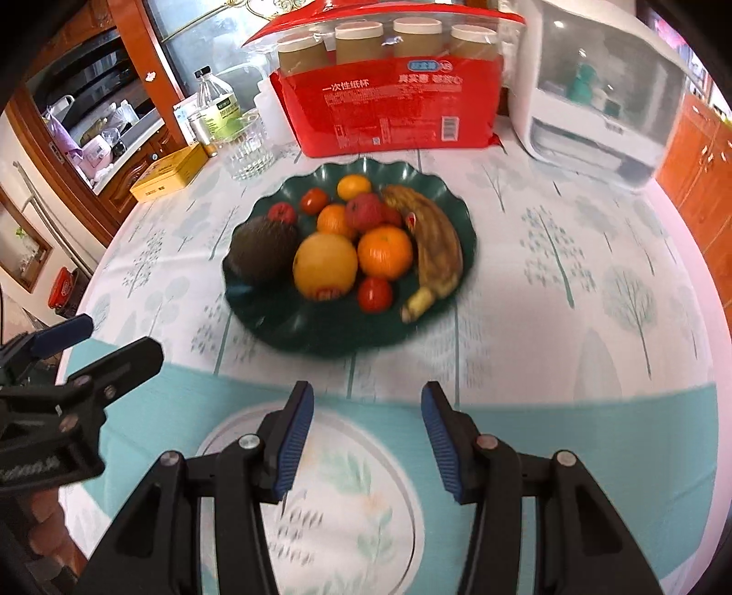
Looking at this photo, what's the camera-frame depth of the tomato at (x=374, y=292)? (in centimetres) 21.4 cm.
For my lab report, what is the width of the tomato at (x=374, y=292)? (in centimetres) 2.7 cm.
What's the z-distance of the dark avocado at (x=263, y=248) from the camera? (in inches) 8.4 in.
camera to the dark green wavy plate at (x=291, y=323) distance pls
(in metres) 0.229 m.
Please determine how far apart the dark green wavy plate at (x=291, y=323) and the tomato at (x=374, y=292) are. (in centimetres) 7.5 cm.
